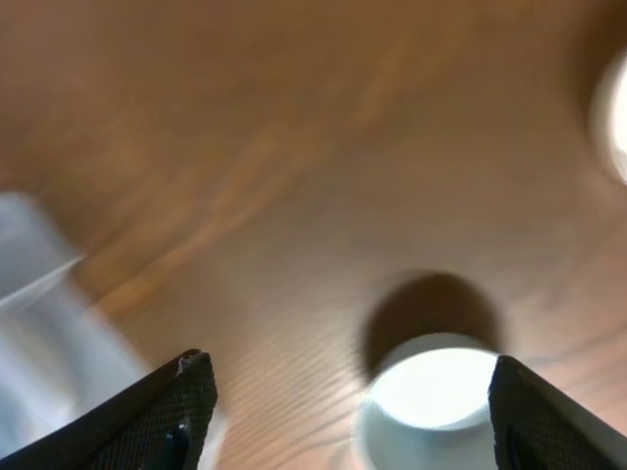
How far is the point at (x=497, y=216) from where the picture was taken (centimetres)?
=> 27 centimetres or so.
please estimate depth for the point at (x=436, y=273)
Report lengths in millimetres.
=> The point at (x=436, y=273) sits about 287 millimetres away.
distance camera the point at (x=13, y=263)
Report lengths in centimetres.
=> Depth: 32 centimetres.
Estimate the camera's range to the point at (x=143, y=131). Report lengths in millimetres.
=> I'd estimate 293 millimetres.
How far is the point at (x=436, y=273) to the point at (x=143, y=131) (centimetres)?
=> It's about 22 centimetres.
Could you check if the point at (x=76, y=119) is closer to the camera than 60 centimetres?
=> Yes.
